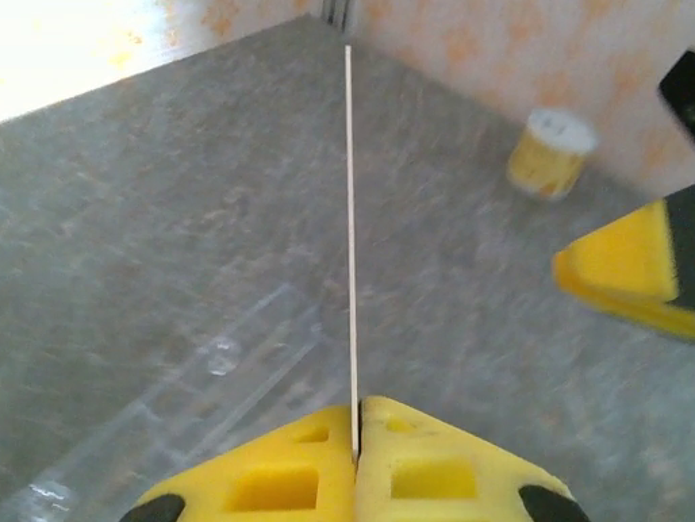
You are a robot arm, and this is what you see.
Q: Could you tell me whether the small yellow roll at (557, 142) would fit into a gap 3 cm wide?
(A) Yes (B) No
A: (B)
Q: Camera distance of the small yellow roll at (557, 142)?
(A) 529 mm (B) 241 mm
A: (A)
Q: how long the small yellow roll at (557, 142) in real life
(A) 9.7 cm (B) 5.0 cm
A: (A)
